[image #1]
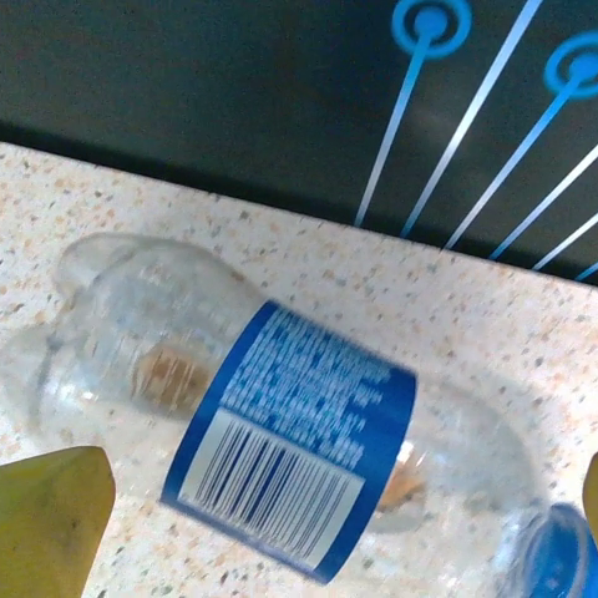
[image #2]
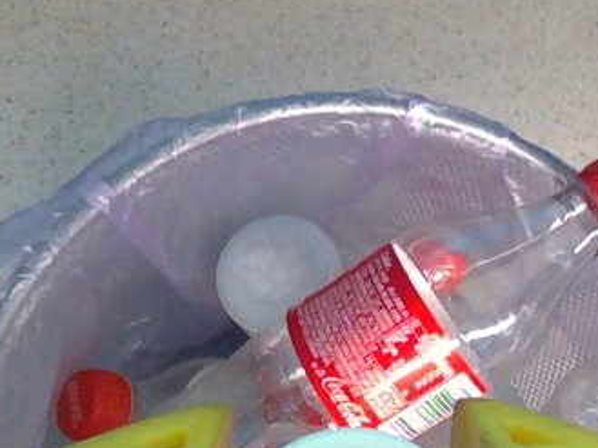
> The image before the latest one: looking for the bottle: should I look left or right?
left
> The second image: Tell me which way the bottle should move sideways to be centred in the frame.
left
